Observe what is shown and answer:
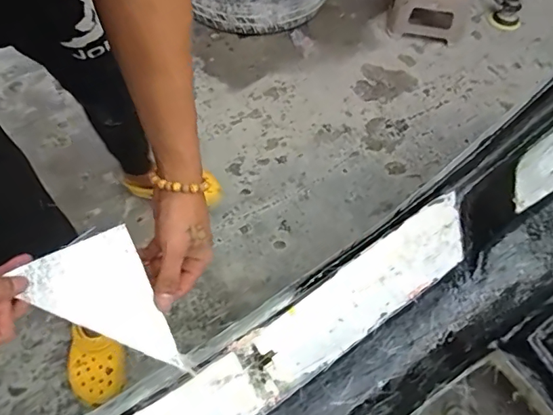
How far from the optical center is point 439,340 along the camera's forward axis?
0.795 m

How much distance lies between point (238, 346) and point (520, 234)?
21.87 inches

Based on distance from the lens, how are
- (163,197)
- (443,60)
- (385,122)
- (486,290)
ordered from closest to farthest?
(163,197) < (486,290) < (385,122) < (443,60)

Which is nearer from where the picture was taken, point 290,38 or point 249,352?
point 249,352

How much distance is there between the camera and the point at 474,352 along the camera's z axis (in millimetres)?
767

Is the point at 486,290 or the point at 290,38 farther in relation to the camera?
the point at 290,38

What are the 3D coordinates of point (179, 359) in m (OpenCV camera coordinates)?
(-0.100, 0.156, 0.485)

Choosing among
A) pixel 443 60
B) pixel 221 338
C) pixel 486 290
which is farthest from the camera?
pixel 443 60

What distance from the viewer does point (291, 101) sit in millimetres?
1439

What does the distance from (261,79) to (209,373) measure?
1.058 metres

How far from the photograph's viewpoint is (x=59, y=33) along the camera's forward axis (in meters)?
0.604

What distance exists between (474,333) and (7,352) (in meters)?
0.937

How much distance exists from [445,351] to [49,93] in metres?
1.322

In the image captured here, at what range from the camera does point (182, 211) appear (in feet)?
1.523

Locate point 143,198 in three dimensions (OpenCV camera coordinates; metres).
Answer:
(-0.348, -0.027, 1.207)

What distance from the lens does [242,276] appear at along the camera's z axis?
1.102 metres

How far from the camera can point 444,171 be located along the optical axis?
921 mm

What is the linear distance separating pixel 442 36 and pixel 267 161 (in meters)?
0.822

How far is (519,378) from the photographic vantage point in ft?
2.340

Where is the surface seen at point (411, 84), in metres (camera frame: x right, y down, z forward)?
(0.453, -0.414, 1.497)

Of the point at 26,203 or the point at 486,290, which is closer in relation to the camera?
the point at 26,203

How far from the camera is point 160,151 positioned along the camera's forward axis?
17.89 inches

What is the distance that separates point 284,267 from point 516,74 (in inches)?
44.20
